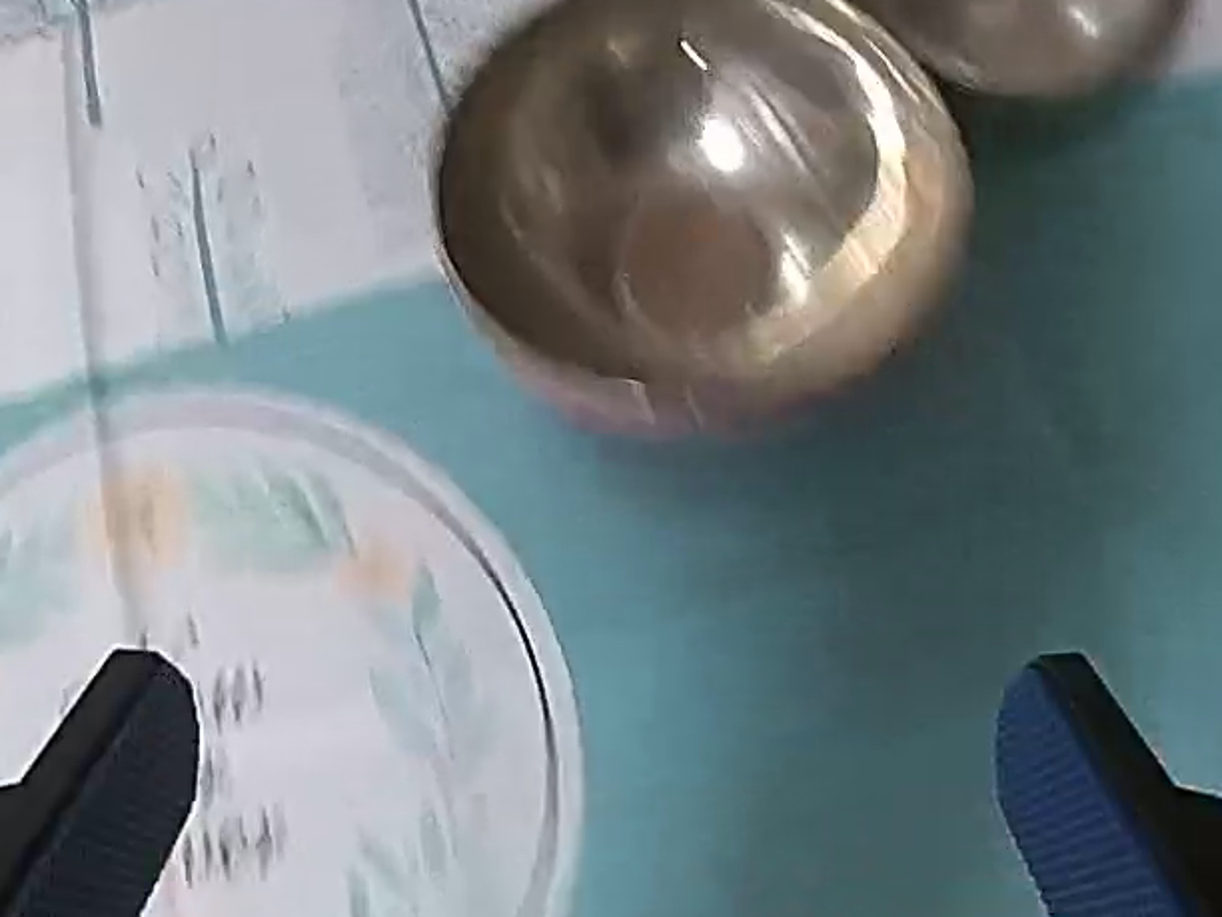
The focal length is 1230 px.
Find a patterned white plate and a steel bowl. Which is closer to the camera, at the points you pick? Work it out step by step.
Patterned white plate: at (364, 894), depth ≈ 27.2 cm
Steel bowl: at (695, 180), depth ≈ 30.9 cm
Comparison: 27.2 < 30.9
Closer: patterned white plate
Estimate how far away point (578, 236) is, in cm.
30.1
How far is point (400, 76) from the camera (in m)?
0.368
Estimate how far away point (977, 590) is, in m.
0.294
